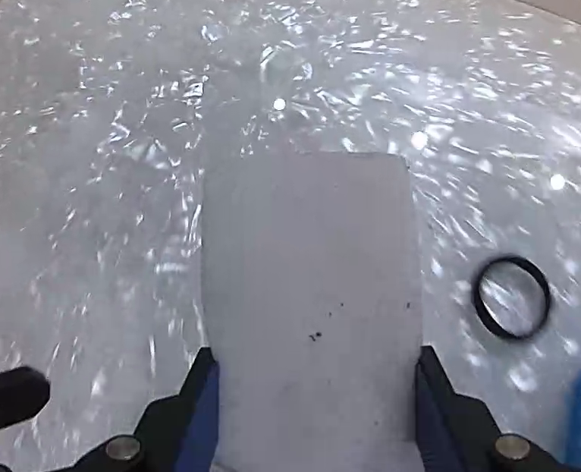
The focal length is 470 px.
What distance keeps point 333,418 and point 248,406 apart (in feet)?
0.069

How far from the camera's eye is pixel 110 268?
0.277m

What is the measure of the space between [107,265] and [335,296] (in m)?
0.210

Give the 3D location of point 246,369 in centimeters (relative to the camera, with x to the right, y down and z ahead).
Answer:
(-1.1, 3.2, 11.0)

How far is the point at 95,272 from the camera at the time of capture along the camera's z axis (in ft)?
0.907

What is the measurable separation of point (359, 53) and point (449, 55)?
0.073 m

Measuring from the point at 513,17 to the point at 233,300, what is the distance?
1.303 feet

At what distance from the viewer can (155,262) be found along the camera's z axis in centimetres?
27.6

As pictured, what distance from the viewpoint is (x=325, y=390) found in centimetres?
10.7

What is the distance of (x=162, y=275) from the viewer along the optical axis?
272 mm

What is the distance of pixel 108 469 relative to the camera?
2.61 inches

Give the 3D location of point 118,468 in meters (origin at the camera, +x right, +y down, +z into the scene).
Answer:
(-0.029, 0.038, 0.067)

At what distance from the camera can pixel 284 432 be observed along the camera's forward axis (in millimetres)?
107

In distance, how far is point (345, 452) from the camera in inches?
4.17

